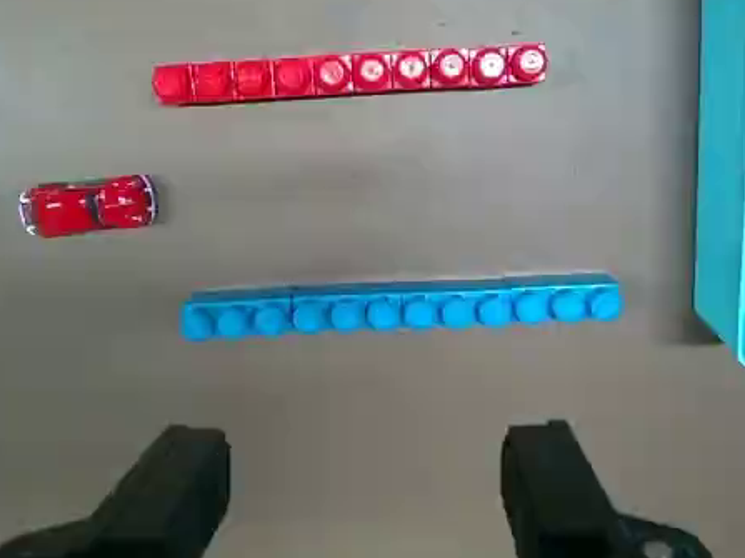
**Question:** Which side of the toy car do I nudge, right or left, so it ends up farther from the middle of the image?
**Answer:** Right.

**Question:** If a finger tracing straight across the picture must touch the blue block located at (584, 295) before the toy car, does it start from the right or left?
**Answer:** Right.

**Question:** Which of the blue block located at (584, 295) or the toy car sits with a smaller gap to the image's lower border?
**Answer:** The blue block.

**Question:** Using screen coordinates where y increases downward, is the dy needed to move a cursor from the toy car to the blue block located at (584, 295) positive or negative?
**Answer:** Positive.

